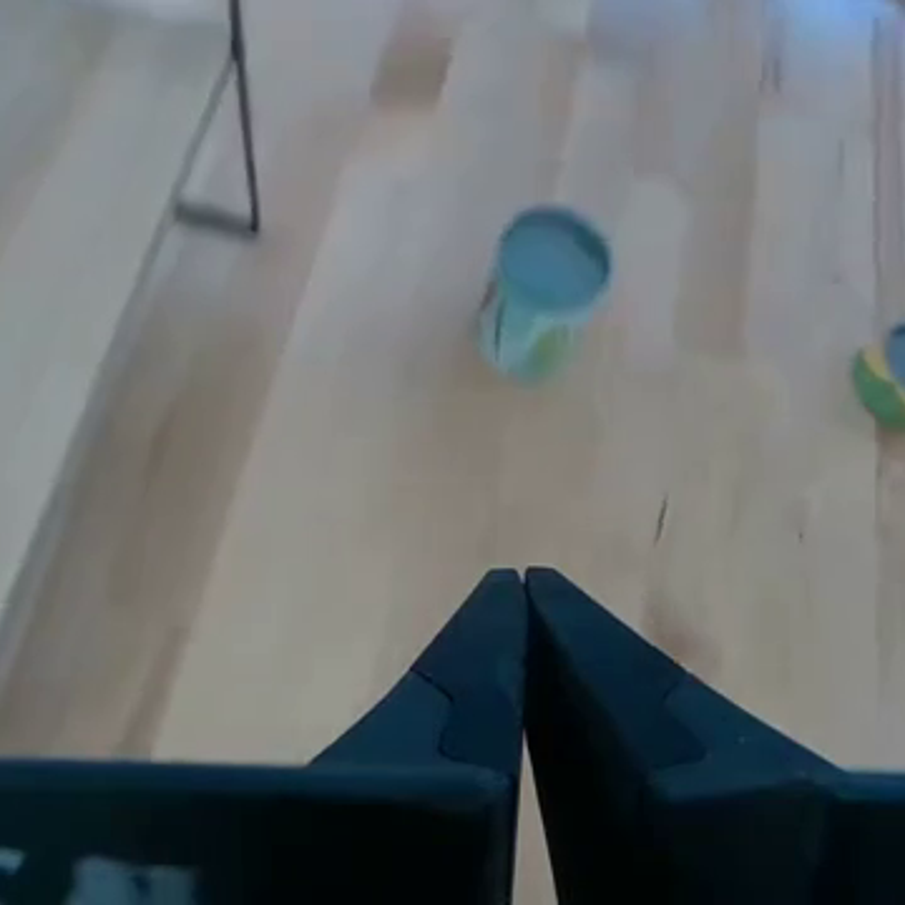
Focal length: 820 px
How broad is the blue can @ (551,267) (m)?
Around 0.054 m.
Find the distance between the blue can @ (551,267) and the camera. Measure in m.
Around 0.436 m.
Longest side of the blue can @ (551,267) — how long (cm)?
Around 10.5 cm.
